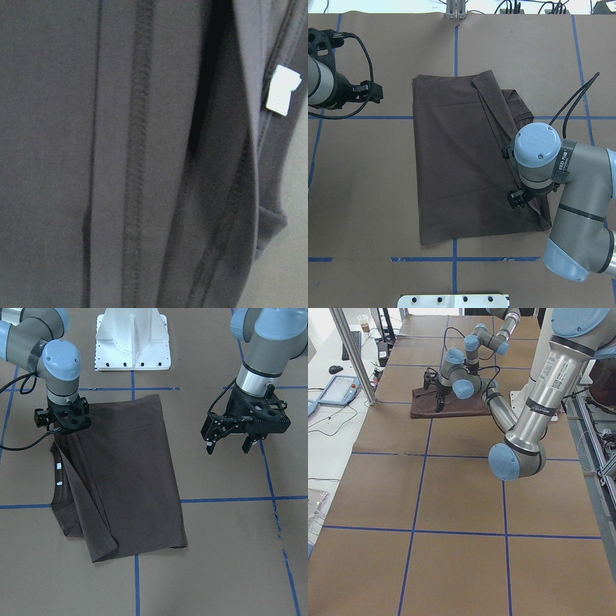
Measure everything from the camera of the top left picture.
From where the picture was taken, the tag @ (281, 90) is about 6 in away.
